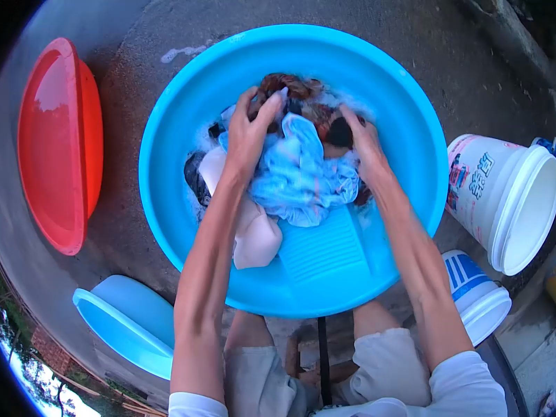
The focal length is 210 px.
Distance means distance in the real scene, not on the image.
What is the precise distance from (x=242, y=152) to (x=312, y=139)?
9.8cm

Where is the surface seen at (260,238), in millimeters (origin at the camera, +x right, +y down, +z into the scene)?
(-28, 48, 337)

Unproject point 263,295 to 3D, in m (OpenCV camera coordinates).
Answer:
(-0.031, 0.174, 0.403)

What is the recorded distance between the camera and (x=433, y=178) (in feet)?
0.850

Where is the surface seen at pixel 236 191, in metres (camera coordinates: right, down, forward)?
(-0.055, -0.023, 0.282)

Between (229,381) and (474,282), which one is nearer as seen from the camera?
(229,381)

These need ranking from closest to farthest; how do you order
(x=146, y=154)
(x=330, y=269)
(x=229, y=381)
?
(x=229, y=381), (x=146, y=154), (x=330, y=269)

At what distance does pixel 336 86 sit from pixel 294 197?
18.7cm

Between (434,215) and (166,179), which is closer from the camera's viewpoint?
(434,215)

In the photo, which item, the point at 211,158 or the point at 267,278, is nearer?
the point at 211,158

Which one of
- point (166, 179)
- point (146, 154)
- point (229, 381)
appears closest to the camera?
point (229, 381)

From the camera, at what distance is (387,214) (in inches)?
11.46

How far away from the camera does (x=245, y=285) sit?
0.411 m

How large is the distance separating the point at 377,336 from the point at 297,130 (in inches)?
13.28

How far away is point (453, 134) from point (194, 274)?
1.936 feet

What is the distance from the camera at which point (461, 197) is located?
31.8 centimetres

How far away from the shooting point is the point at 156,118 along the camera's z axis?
9.75 inches

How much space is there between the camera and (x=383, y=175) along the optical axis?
0.915 ft

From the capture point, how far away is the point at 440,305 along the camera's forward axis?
0.654 ft

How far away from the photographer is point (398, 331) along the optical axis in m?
0.247

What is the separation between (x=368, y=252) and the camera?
15.26 inches

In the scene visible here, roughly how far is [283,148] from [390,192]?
0.166 metres

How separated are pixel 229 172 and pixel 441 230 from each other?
1.852 ft
